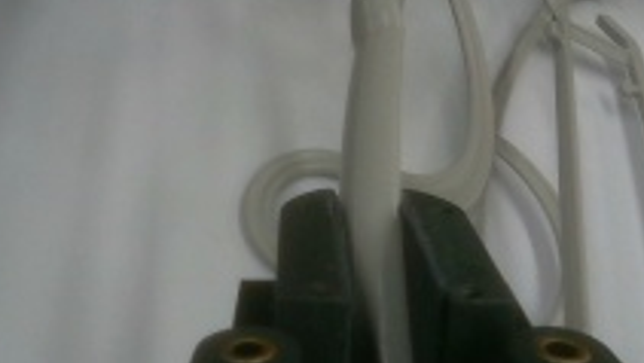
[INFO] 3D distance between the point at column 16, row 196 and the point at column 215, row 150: 7.7 cm.
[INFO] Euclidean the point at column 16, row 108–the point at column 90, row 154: 3.6 cm.
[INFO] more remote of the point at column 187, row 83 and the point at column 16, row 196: The point at column 187, row 83.
